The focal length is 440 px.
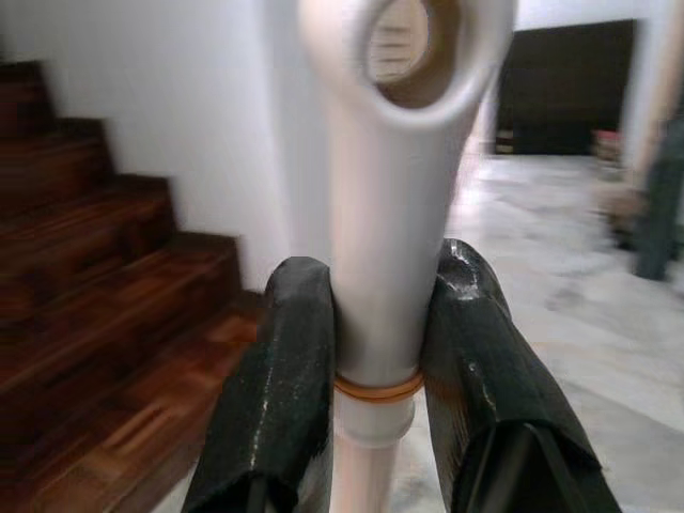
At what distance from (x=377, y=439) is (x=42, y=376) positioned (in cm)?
99.6

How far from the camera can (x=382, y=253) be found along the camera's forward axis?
2.84 inches

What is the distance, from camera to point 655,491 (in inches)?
33.60

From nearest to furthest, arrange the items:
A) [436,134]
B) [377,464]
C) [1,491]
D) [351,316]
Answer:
[436,134], [351,316], [377,464], [1,491]

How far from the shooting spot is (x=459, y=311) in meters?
0.076

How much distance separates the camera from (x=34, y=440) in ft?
2.848

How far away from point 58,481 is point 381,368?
3.273 ft

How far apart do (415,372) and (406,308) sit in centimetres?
2.0

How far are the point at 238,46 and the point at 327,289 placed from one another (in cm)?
101.2

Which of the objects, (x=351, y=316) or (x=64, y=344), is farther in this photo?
(x=64, y=344)

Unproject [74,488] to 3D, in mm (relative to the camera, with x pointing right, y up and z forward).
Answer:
(-508, -432, 802)

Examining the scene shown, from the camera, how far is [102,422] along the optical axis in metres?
0.914

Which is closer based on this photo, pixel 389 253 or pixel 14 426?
pixel 389 253

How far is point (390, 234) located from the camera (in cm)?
7.0

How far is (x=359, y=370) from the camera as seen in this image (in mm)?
88

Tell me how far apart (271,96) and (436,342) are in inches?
39.20

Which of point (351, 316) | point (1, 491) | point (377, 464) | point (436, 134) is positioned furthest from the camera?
point (1, 491)

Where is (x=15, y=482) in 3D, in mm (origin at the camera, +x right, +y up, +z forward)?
(-624, -426, 816)

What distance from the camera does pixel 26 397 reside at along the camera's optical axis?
2.770 ft

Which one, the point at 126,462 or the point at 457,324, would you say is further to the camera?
the point at 126,462

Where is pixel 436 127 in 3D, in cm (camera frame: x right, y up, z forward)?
(1.2, 1.8, 6.1)

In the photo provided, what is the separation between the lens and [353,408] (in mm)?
94

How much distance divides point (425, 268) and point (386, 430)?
4.7 centimetres
